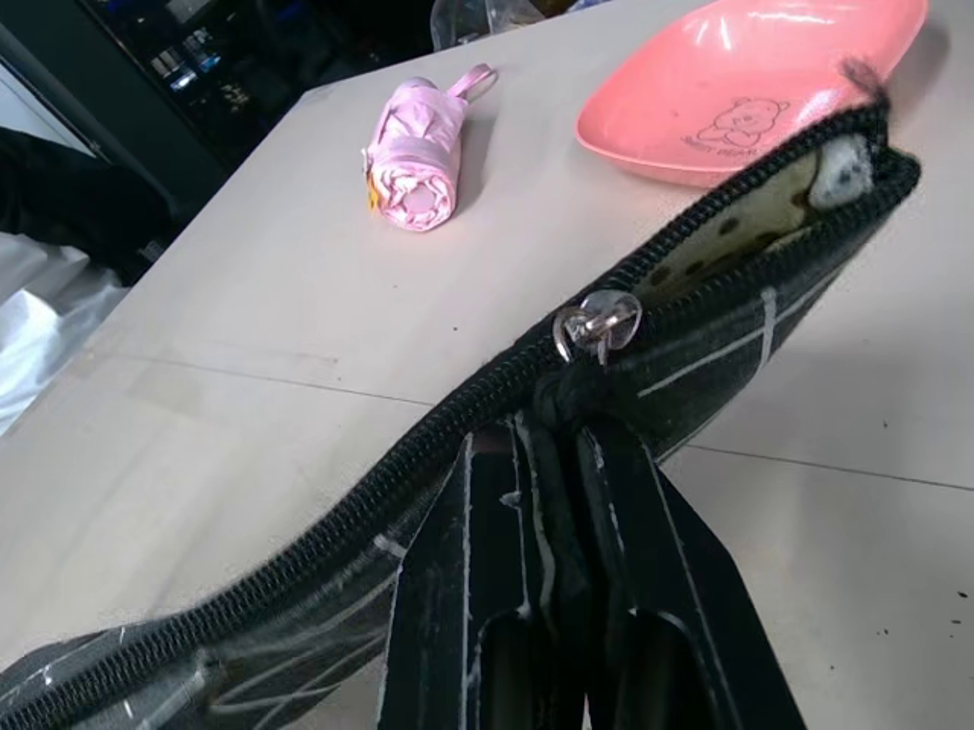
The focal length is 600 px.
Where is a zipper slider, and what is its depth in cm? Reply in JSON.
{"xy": [603, 326], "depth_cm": 8.3}
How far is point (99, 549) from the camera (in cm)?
34.8
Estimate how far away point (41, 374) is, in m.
0.750
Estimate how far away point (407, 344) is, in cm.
32.5
